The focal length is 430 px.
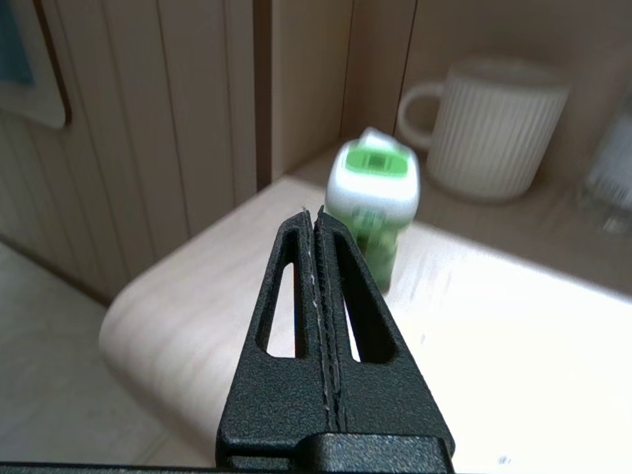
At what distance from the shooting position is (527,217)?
14.30 inches

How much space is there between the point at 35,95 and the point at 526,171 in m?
0.926

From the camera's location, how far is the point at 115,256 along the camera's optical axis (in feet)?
3.402

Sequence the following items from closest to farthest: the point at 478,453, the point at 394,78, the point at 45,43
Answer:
the point at 478,453 → the point at 394,78 → the point at 45,43

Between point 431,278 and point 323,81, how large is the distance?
0.203 meters

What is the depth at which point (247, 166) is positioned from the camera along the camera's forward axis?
651 millimetres

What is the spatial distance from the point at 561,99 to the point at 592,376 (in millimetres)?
210

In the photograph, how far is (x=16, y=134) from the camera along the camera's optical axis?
3.260ft

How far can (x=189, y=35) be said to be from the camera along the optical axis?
58.9 centimetres

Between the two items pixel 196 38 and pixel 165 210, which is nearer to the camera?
pixel 196 38

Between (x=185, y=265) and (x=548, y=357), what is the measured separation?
22.1 centimetres

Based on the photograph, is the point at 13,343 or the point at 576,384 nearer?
the point at 576,384

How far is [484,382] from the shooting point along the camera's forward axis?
0.231 m

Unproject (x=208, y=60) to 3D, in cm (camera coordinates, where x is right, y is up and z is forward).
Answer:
(-15.2, 24.9, 59.5)

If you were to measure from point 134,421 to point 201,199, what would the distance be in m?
0.565

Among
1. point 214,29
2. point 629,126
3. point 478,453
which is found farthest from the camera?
point 214,29

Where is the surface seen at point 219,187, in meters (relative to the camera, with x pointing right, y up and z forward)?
(-0.163, 0.083, 0.712)

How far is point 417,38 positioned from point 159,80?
0.420 m

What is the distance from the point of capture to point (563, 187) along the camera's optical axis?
0.408m

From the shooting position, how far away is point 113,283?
1.126 meters

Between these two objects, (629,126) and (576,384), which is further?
(629,126)

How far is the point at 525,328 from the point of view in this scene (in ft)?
0.864

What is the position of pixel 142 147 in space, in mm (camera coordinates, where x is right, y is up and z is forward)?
(-320, 166, 763)
